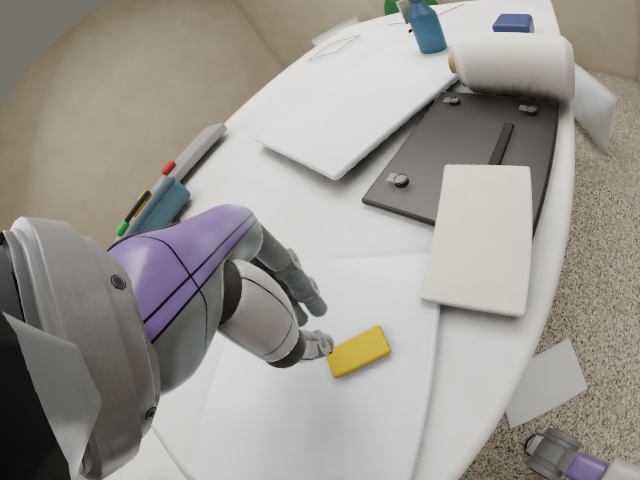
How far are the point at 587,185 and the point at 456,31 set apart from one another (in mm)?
937

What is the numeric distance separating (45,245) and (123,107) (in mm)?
3397

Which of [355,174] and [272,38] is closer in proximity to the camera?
[355,174]

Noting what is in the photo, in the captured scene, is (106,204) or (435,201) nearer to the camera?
(435,201)

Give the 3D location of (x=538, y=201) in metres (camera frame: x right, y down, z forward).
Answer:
(0.208, -0.037, 0.194)

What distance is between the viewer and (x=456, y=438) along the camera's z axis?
0.140 meters

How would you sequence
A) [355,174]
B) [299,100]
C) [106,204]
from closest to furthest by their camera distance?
[355,174] < [299,100] < [106,204]

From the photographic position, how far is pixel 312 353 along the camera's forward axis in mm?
134

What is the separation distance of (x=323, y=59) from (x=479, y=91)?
777 mm

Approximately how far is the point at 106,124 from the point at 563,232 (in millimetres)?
3481

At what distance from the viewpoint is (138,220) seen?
1.805ft

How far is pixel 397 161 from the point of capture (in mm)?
323

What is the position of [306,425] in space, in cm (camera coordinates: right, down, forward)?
(-1.2, 16.1, 19.4)

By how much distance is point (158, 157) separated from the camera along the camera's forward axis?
105.34 inches

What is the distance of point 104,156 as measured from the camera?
2.217 meters

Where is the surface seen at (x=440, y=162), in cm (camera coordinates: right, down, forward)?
(14.2, -9.1, 28.5)

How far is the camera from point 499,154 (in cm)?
24.0

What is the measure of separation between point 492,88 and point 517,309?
0.318 m

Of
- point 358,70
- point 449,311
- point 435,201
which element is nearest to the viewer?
point 449,311

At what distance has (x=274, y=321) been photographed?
0.310 feet

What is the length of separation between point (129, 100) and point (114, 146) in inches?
21.74

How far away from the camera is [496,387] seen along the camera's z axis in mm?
147

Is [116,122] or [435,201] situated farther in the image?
[116,122]
